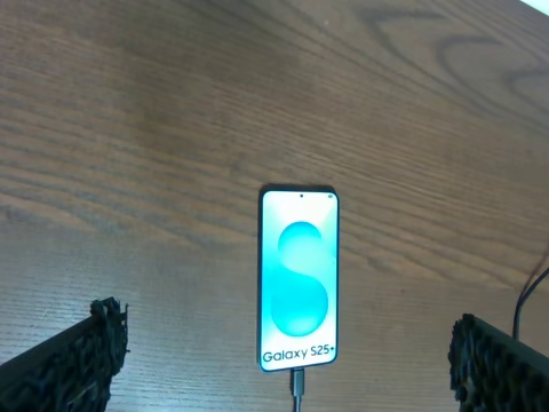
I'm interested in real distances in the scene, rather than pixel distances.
distance between pixel x=154, y=185 and pixel x=8, y=54:
13.5 cm
distance between pixel x=524, y=126 and pixel x=119, y=81:
45.5 cm
distance between pixel x=305, y=334 and pixel x=466, y=255:
21.0 cm
pixel x=466, y=255 vs pixel x=119, y=81 nearer:
pixel x=119, y=81
pixel x=154, y=185 z distance from camera:
29.9 cm
shallower of pixel x=524, y=126 and pixel x=305, y=334:
pixel x=305, y=334
viewer distance to pixel x=8, y=54:
26.8 cm
